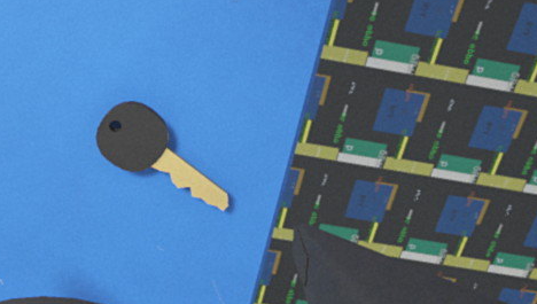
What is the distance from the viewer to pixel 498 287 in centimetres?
140.8

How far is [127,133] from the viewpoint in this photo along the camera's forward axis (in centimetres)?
18.3

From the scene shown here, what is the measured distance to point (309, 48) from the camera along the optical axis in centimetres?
18.4

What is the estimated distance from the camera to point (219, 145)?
0.192m

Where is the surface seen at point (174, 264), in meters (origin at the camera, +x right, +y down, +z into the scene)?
(-0.033, 0.040, 0.207)

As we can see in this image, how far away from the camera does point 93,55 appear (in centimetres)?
17.5

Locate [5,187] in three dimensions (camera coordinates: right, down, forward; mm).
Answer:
(-88, 12, 188)

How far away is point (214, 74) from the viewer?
0.599 feet

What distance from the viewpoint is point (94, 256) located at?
20.2 cm

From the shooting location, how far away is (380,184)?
127.1 centimetres

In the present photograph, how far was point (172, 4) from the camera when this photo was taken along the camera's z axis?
0.173m

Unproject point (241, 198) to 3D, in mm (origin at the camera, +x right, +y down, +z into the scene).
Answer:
(-9, 16, 200)
